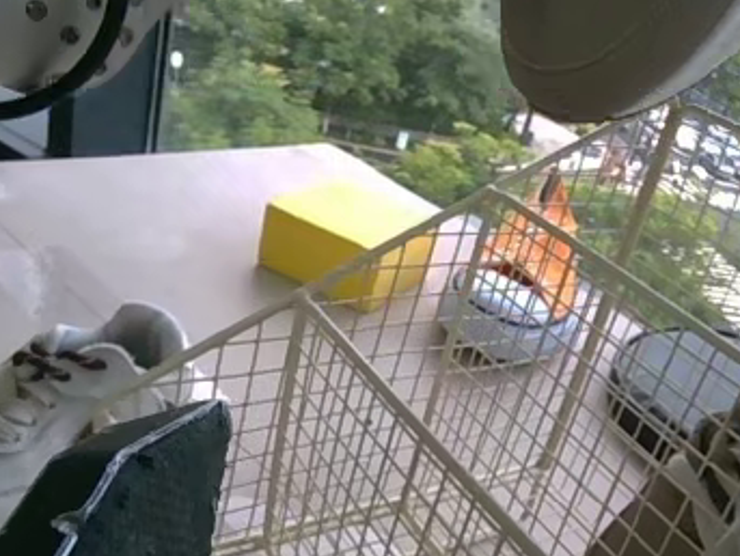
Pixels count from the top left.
**Question:** Tell me the distance from the viewpoint to point (59, 386). Tell me briefly.
**Answer:** Maybe 356 mm.

**Question:** Is point (119, 434) out past 60 mm from the camera? (yes/no)
**Answer:** Yes.

**Question:** Of point (85, 393) and point (65, 302), which one is farther from the camera? Tell me briefly.
**Answer:** point (65, 302)

**Question:** What is the Euclidean distance between point (96, 503) and point (78, 240)? Tell me briefly.
**Answer:** About 562 mm.

**Question:** distance from camera to point (78, 240)? Tell me briefly.
**Answer:** Estimated at 604 mm.

**Question:** Let me know the depth of point (106, 285). Tell me briefly.
**Answer:** Approximately 558 mm.

**Question:** How much distance separates the camera from point (96, 503)? Tell me briefly.
**Answer:** 71 mm from the camera.

